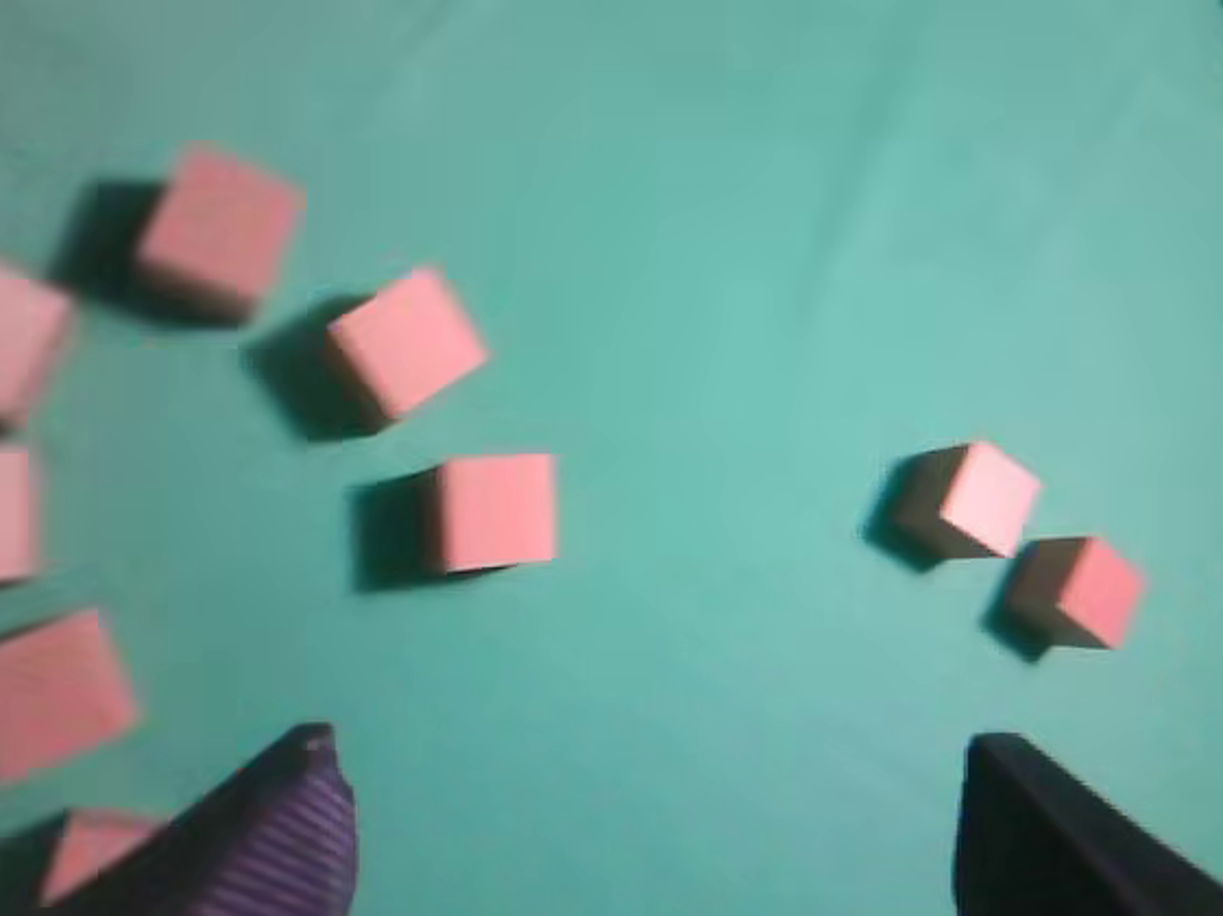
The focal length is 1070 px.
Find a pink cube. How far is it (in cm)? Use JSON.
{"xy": [216, 238], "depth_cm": 26.2}
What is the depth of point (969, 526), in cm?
36.1
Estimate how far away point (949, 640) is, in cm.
38.2
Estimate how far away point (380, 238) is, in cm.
30.7
